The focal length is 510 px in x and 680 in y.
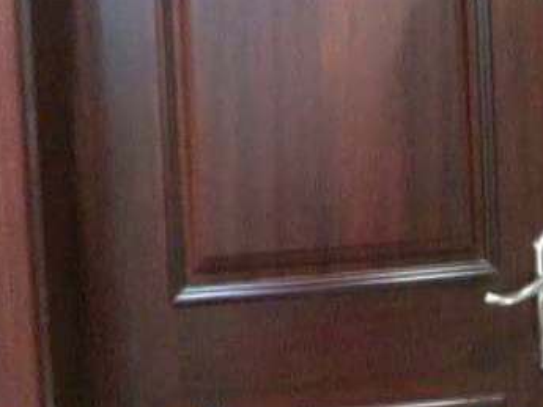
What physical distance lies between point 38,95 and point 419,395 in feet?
1.962

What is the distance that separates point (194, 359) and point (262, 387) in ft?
0.341

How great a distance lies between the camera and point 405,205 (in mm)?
730

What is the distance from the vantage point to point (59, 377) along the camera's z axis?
0.700m

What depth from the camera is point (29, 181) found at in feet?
2.285

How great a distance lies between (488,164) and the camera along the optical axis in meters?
0.715

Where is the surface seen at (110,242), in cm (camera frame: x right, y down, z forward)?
(-23.1, 4.4, 78.1)

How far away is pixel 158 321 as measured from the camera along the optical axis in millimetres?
771

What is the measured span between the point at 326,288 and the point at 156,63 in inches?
13.73

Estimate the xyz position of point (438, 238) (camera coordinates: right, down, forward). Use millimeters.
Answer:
(241, 37, 721)

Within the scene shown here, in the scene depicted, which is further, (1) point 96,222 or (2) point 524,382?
(1) point 96,222

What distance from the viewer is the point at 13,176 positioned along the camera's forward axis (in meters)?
0.696

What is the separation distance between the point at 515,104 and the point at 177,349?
556mm

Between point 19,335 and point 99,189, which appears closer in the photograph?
point 19,335

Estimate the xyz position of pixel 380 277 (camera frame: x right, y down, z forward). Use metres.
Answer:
(0.158, 0.079, 0.730)

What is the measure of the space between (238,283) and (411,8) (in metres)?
0.389

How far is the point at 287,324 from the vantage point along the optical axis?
29.27 inches

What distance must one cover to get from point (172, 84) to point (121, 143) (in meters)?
0.099

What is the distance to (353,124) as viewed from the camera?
29.42 inches

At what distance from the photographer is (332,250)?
2.431ft
